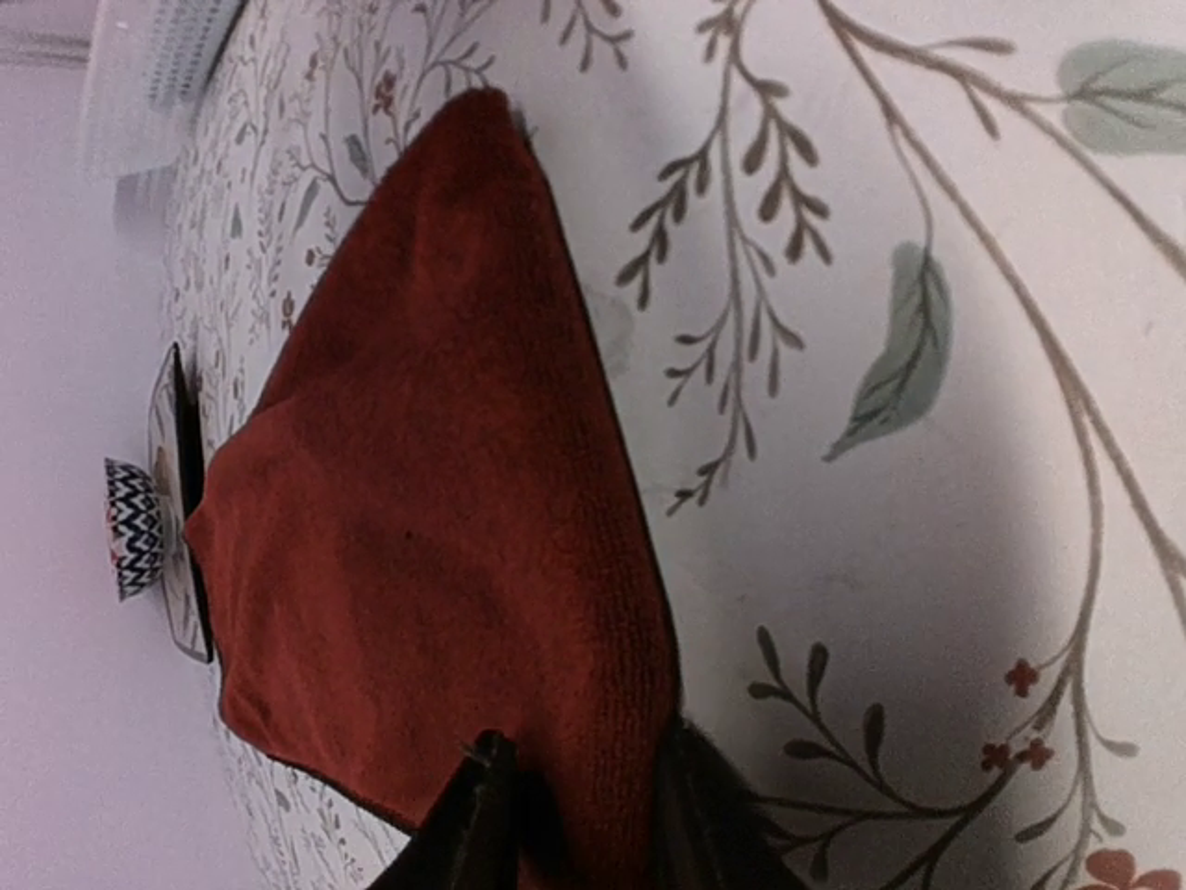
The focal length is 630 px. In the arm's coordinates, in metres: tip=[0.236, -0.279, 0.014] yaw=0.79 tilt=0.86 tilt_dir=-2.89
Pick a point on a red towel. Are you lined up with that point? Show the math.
Red towel: at (417, 529)
Spot straight below the gripper: (589, 755)
Gap right in the image ≈ -0.048 m
Gap up in the image ≈ 0.031 m
Image right, in the arm's axes = (cos(yaw), sin(yaw)) = (cos(0.79), sin(0.79)) = (0.704, 0.710)
Image up, in the arm's axes = (-sin(yaw), cos(yaw)) = (-0.710, 0.704)
Move = gap right × image right + gap up × image up = -0.048 × (0.704, 0.710) + 0.031 × (-0.710, 0.704) = (-0.056, -0.012) m
New position = tip + move = (0.236, -0.279) + (-0.056, -0.012) = (0.180, -0.291) m
Distance to move = √((-0.056)² + (-0.012)²) = 0.057 m
Lined up (within 0.02 m)? 0.057 ≥ 0.02, so no
